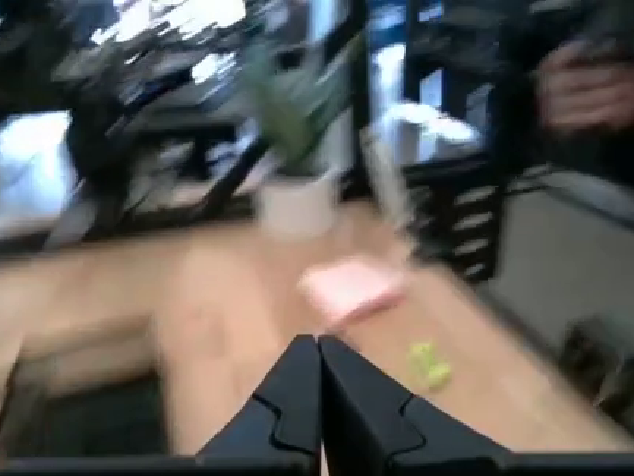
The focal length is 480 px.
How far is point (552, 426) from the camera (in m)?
0.31
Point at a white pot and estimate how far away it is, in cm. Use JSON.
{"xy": [296, 199], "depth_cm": 56.6}
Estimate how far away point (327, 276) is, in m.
0.49
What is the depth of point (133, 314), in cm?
49.1
